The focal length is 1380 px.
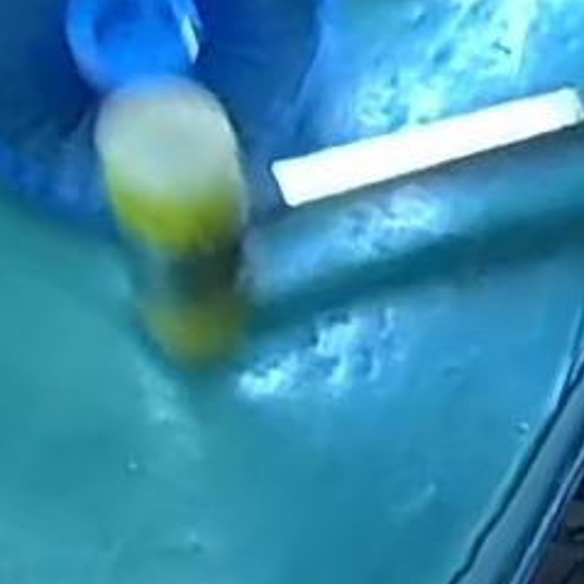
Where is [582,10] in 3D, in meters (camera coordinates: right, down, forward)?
(0.066, -0.064, 0.315)

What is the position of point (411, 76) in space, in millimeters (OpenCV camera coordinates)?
(27, -48, 311)

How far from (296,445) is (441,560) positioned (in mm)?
37

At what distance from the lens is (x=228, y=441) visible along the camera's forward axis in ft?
0.933

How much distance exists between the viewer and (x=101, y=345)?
28.9 cm

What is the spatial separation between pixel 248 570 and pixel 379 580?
1.04 inches

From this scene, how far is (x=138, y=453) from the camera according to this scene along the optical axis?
0.285 metres

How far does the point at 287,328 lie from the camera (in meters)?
0.290

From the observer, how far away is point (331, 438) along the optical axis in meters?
0.285

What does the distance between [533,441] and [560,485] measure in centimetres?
1.1

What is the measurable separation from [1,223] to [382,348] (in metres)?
0.086

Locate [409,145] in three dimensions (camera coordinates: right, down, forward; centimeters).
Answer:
(2.2, -2.8, 26.5)

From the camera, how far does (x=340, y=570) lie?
0.278 metres

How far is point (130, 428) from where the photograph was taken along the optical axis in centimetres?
28.6

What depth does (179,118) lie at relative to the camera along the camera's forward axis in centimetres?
24.2

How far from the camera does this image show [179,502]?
0.283 metres

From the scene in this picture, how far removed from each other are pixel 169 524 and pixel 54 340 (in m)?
0.045

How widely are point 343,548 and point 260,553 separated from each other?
0.017 metres
